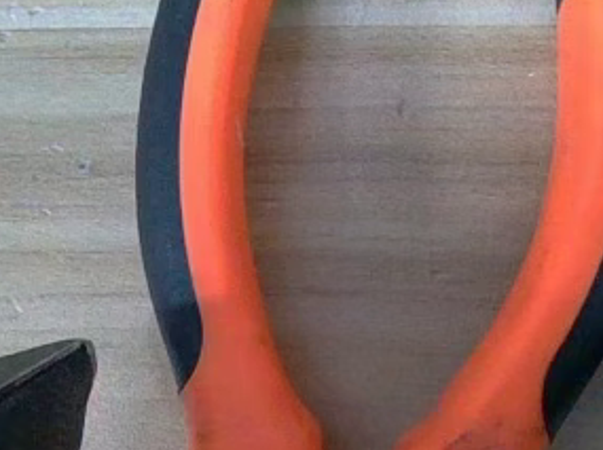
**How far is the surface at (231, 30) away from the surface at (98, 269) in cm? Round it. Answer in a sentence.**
They're about 4 cm apart.

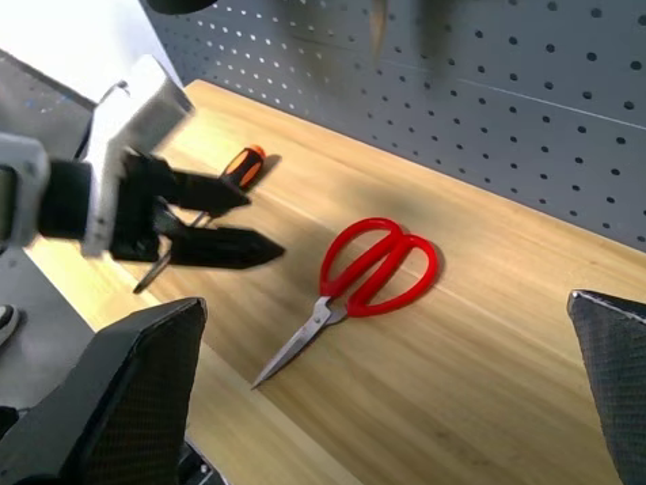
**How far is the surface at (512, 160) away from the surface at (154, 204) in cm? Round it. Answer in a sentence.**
They're about 28 cm apart.

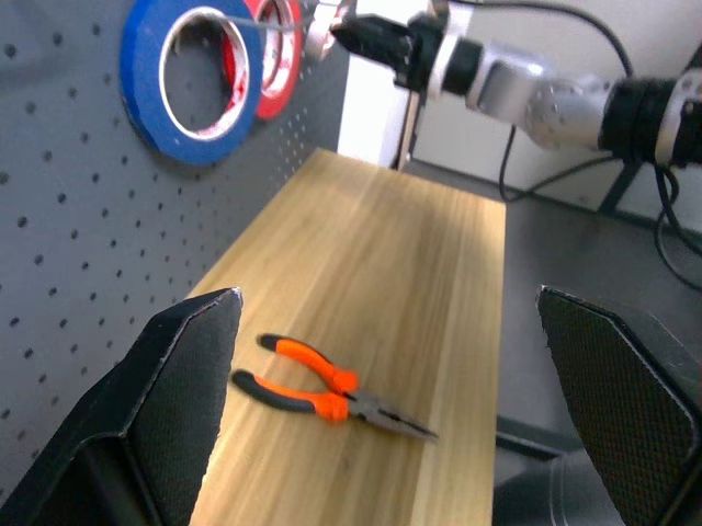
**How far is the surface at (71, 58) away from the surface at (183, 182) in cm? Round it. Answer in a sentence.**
They're about 13 cm apart.

